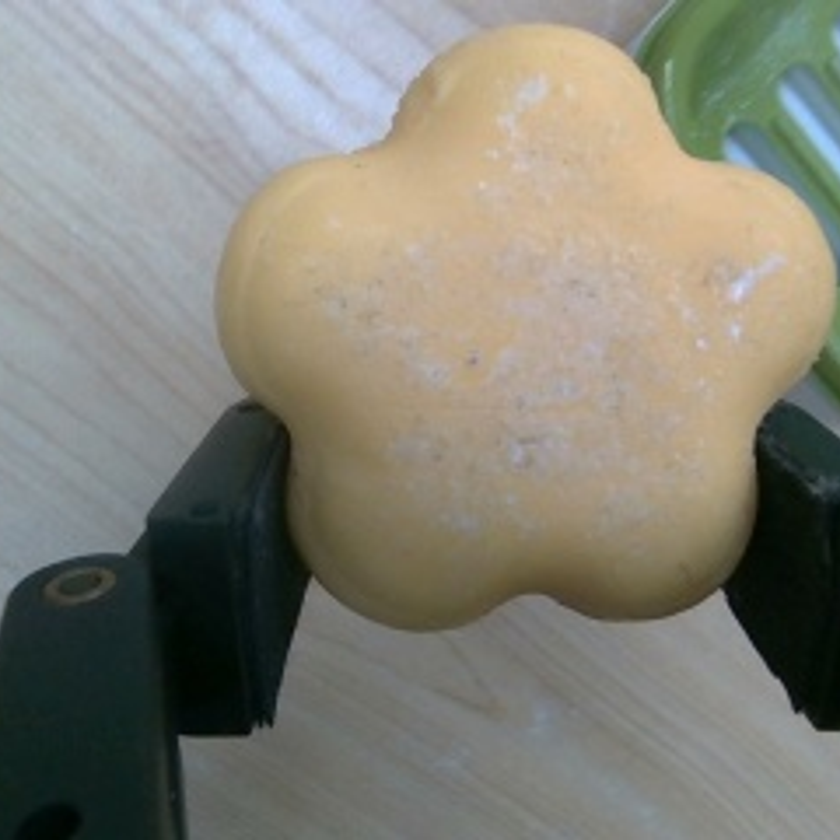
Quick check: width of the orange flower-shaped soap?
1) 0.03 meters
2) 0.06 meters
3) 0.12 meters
2) 0.06 meters
